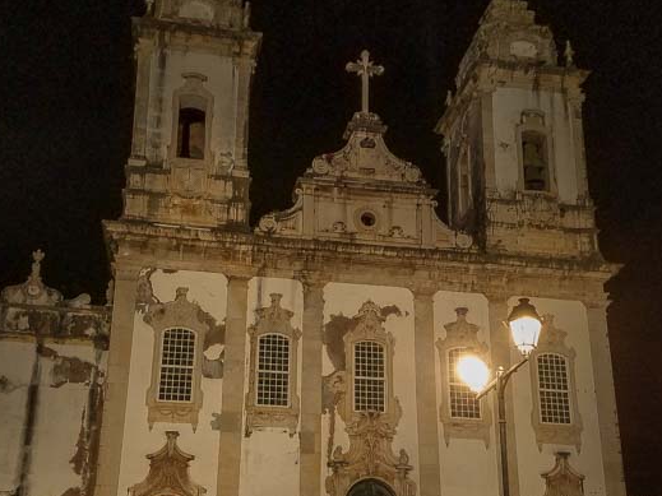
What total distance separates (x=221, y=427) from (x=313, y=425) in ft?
6.86

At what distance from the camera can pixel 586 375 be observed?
2429cm

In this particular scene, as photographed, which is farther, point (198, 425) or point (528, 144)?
point (528, 144)

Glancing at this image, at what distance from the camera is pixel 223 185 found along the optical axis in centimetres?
2496

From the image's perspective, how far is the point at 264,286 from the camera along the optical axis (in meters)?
23.8

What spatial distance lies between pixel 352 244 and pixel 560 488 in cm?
764

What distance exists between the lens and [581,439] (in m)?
23.6

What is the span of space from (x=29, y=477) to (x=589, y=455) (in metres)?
13.4

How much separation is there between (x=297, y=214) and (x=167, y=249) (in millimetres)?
3480

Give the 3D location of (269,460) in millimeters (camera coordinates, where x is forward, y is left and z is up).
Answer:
(21979, 1373, -4782)

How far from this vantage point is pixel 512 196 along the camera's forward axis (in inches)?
1039

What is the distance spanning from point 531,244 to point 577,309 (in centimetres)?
211

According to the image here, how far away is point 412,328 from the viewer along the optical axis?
2401 centimetres

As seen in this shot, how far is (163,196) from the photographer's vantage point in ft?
80.7

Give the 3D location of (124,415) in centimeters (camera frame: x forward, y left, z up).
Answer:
(2175, 458, -370)

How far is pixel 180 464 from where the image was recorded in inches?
847

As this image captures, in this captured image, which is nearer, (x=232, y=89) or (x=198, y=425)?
(x=198, y=425)

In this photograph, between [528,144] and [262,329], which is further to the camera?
[528,144]

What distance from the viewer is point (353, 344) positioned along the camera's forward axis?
23.6 metres

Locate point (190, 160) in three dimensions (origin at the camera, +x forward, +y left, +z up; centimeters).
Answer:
(2530, 358, 224)

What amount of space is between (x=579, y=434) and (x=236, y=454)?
8304 mm
